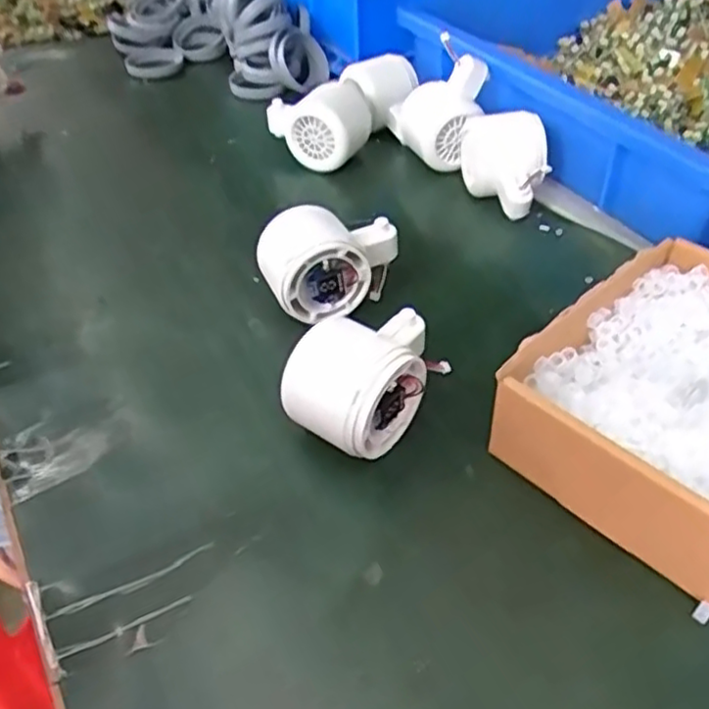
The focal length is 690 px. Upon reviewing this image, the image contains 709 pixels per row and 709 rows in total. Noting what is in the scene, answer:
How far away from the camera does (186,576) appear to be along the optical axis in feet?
0.983

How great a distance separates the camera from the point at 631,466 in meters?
0.283

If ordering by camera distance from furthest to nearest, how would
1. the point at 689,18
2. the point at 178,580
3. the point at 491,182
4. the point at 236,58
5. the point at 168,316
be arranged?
the point at 236,58 > the point at 689,18 > the point at 491,182 > the point at 168,316 > the point at 178,580

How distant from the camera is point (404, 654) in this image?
0.276m

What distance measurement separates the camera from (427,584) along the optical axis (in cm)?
29.9

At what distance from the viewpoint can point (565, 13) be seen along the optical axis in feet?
2.534

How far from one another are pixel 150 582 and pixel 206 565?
2.4 centimetres

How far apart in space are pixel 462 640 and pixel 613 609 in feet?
0.220

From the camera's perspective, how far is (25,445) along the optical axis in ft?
1.164

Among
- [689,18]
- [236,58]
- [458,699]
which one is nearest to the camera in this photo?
[458,699]

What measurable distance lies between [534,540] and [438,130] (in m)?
0.350

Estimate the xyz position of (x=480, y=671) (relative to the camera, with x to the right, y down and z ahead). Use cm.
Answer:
(4.9, 12.4, 27.2)

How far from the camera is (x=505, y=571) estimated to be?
302 millimetres

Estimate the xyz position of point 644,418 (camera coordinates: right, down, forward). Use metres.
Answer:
(0.133, 0.029, 0.319)

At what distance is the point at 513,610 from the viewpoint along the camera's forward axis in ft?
0.955

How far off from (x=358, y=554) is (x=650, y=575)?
0.417 feet

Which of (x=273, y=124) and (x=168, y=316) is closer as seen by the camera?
(x=168, y=316)

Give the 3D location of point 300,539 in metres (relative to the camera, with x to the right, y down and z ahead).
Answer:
(-0.025, 0.084, 0.314)

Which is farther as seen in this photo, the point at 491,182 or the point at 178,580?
the point at 491,182

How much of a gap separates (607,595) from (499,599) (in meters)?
0.047

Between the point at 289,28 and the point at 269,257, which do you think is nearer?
the point at 269,257

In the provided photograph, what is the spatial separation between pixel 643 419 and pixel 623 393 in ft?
0.060

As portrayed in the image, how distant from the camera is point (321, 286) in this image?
0.412m
